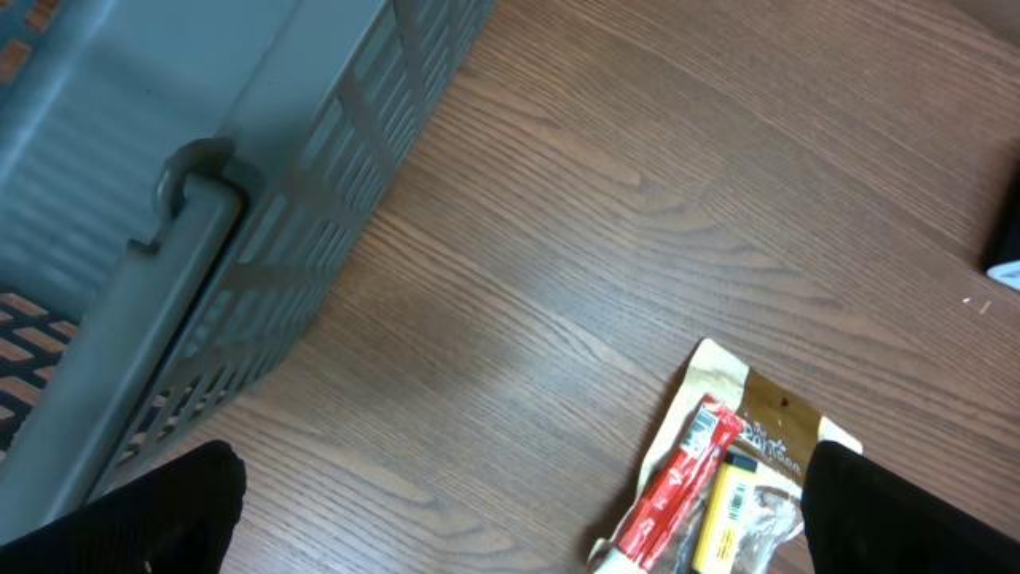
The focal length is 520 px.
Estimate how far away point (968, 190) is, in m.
0.416
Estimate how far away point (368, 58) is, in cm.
17.8
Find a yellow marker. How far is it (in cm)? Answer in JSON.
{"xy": [724, 526], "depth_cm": 36.1}
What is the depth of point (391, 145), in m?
0.302
